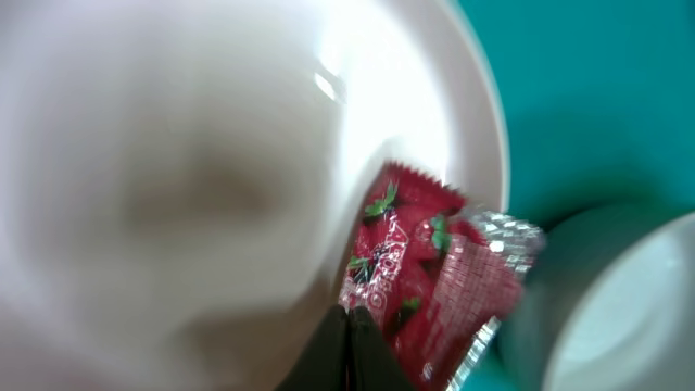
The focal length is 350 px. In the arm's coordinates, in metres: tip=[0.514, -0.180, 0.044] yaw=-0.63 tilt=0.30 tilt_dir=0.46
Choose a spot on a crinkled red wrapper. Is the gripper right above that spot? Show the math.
Crinkled red wrapper: pixel (432, 284)
Going straight down, the gripper lands at: (330, 264)
Offset right in the picture ≈ 0.030 m
Offset up in the picture ≈ 0.002 m
Picture right, in the arm's axes = (cos(yaw), sin(yaw)) = (cos(-0.63), sin(-0.63)) = (0.808, -0.589)
Picture up, in the arm's axes = (-sin(yaw), cos(yaw)) = (0.589, 0.808)
Move = offset right * picture right + offset up * picture up = 0.030 * (0.808, -0.589) + 0.002 * (0.589, 0.808) = (0.025, -0.016) m
Goal = tip + move = (0.514, -0.180) + (0.025, -0.016) = (0.539, -0.196) m
Length of the move = sqrt(0.025^2 + (-0.016)^2) = 0.030 m
Lined up (within 0.02 m)? 0.030 >= 0.02, so no
